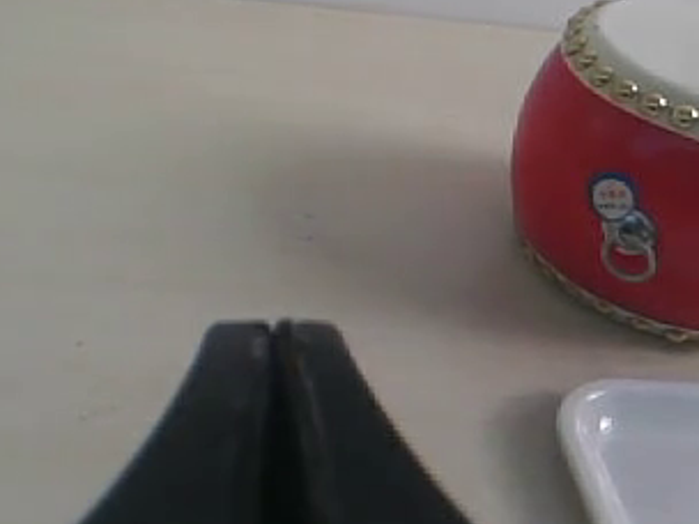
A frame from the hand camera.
**Question:** How much farther from the camera is the surface at (688, 299) than the surface at (260, 345)? Give it in inches. Tell me briefly.
**Answer:** Looks like 14.7 in.

**Question:** Estimate the distance from the camera to the surface at (309, 463). Give it in inches. Tell me briefly.
**Answer:** Looks like 3.6 in.

**Question:** Work out how far the surface at (260, 345) is from the drum at pixel (690, 171). Give it in inches. Tell me briefly.
**Answer:** 14.7 in

**Question:** How far away from the viewer does the drum at pixel (690, 171) sit? Give it in inches. Tell me briefly.
**Answer:** 17.8 in.

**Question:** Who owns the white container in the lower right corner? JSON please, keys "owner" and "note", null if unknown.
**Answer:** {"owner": null, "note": "can't tell who owns it from the photo"}

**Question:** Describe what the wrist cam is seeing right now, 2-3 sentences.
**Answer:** A red drum with gold studs and a metal ring on its side sits at the upper right of a pale tabletop, cut off by the frame edge. Below it, part of a white tray-like container shows in the lower right corner. The dark gripper fingers come up from the bottom, and the left side of the table is mostly clear.

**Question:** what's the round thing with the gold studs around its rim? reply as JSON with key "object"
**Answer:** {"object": "drum"}

